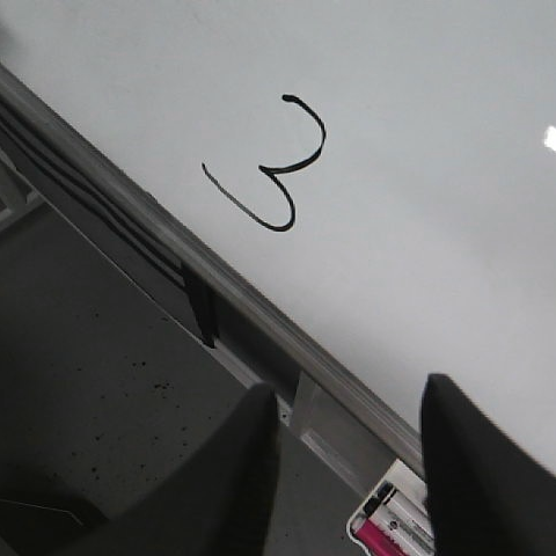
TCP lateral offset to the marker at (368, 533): Right 1.4 centimeters.
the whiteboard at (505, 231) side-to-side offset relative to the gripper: Right 7.5 centimeters.
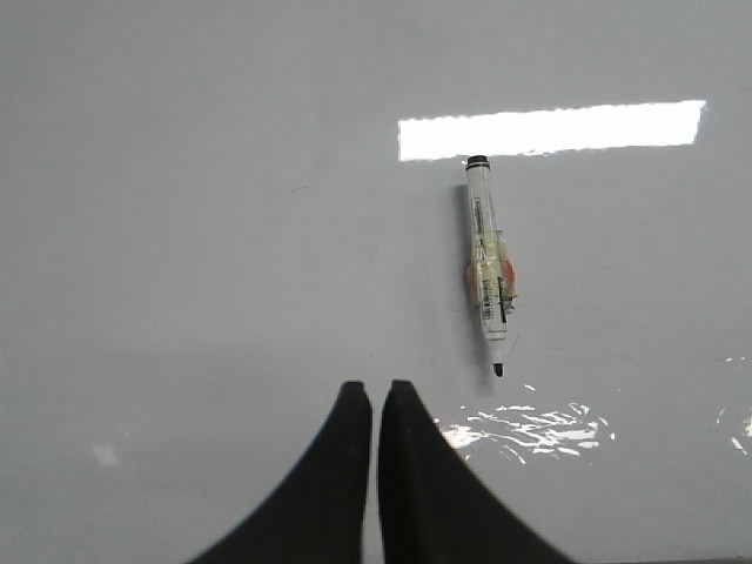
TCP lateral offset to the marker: Right 7.2 centimeters.
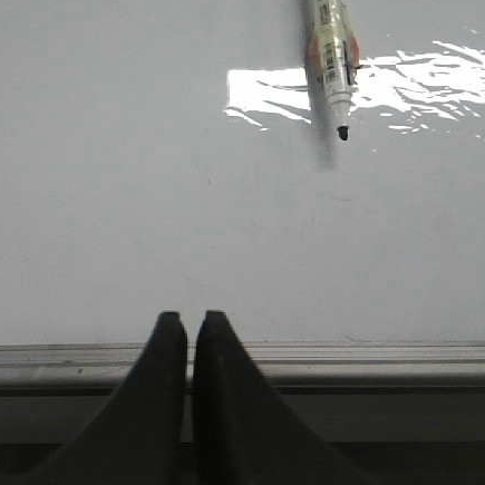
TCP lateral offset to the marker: Right 8.4 centimeters.
